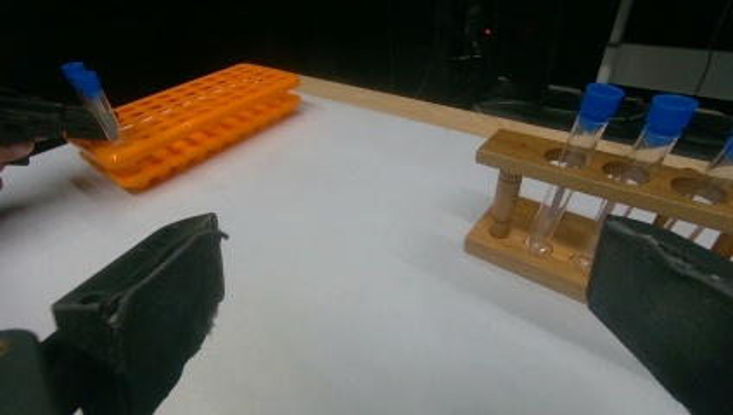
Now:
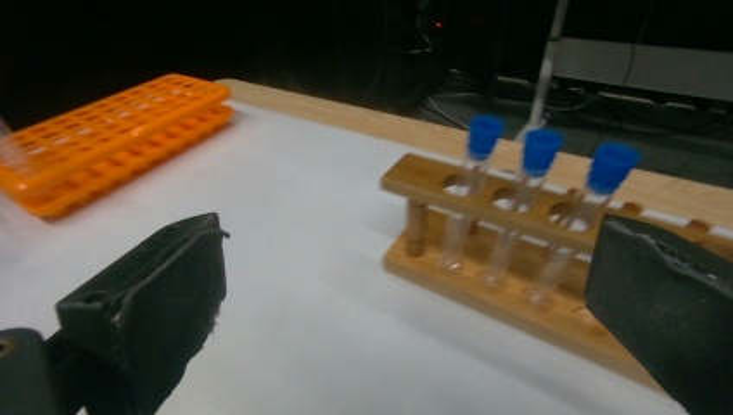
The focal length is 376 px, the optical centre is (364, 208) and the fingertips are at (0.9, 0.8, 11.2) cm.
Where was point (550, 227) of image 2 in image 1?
[674, 199]
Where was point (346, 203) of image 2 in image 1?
[419, 187]
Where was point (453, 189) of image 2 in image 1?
[556, 163]
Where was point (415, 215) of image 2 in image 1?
[506, 191]
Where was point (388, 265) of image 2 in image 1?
[469, 246]
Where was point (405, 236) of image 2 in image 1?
[489, 216]
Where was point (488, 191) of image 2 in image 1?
[596, 164]
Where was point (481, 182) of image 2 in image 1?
[588, 156]
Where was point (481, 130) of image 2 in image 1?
[598, 95]
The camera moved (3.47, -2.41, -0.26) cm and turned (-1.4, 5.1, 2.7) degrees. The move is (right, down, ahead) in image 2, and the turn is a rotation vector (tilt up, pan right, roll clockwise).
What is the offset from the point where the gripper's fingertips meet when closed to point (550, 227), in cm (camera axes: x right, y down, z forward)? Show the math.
Same point in image 1: (674, 199)
Lens distortion: small
Corrected for the turn = (674, 199) rotated by (1.4, -5.1, -2.7) degrees = (621, 178)
Disparity in x = 621 - 550 = 71 px
Pixels from centre = 621 - 364 = 257 px
Depth = (focal length * move right - pixels from centre * move ahead) / disparity = (376 * 3.47 - 257 * (-0.26)) / 71 = (1304.72 - (-66.82)) / 71 = 1371.54 / 71 = 19.3 cm
Right of the camera = (x - centre x) * depth / focal length = (550 - 364) * 19.3 / 376 = 9.5 cm
Down from the camera = (y - centre y) * depth / focal length = (227 - 208) * 19.3 / 376 = 1.0 cm
From the fingertips = (right, down, depth) - fingertips = (9.5, 1.0, 19.3) - (0.9, 0.8, 11.2) = (8.6, 0.2, 8.1) cm
Between the fingers? no
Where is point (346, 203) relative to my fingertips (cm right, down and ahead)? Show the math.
Same point in image 1: (419, 187)
Lens distortion: small
Corrected for the turn = (419, 187) rotated by (1.4, -5.1, -2.7) degrees = (384, 176)
Disparity in x = 384 - 346 = 38 px
Pixels from centre = 384 - 364 = 20 px
Depth = (focal length * move right - pixels from centre * move ahead) / disparity = (376 * 3.47 - 20 * (-0.26)) / 38 = (1304.72 - (-5.2)) / 38 = 1309.92 / 38 = 34.5 cm
Right of the camera = (x - centre x) * depth / focal length = (346 - 364) * 34.5 / 376 = -1.7 cm
Down from the camera = (y - centre y) * depth / focal length = (203 - 208) * 34.5 / 376 = -0.5 cm
From the fingertips = (right, down, depth) - fingertips = (-1.7, -0.5, 34.5) - (0.9, 0.8, 11.2) = (-2.6, -1.3, 23.3) cm
Between the fingers? no
